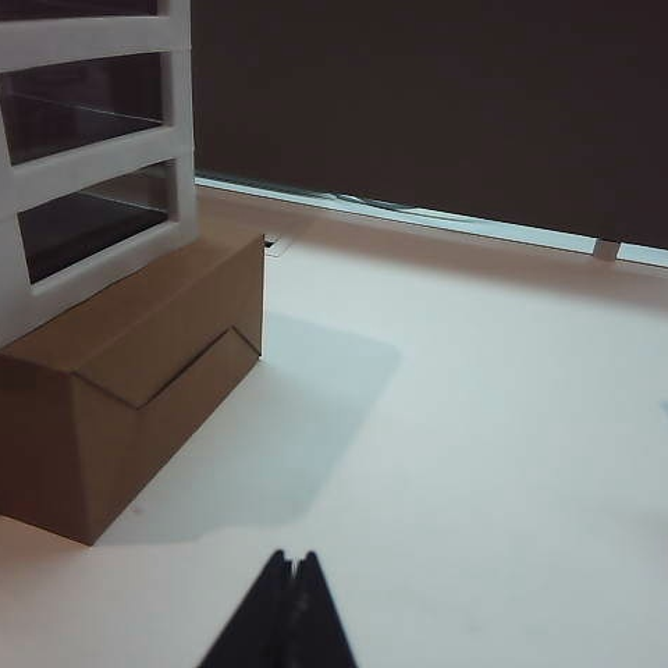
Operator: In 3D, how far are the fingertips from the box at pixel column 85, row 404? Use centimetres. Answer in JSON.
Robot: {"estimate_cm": 18.1}
